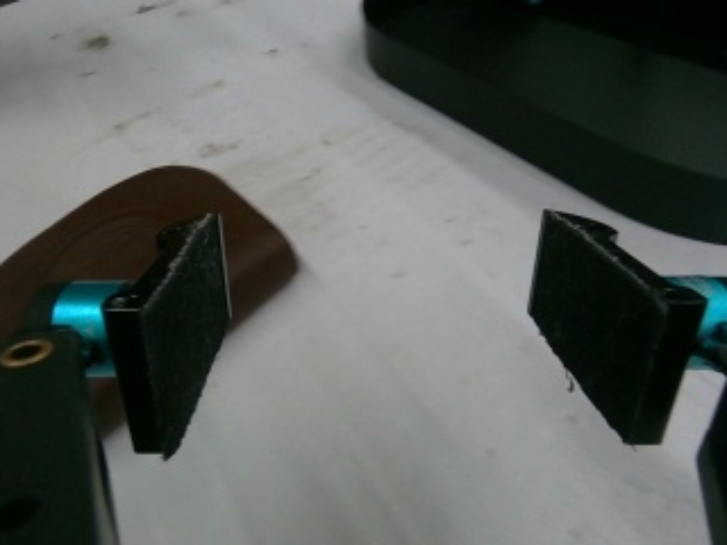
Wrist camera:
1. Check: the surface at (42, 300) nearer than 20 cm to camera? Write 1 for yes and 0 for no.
1
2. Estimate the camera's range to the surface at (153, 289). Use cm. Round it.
8 cm.
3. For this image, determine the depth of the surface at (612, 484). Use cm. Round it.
14 cm.
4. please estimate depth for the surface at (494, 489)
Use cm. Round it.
14 cm.
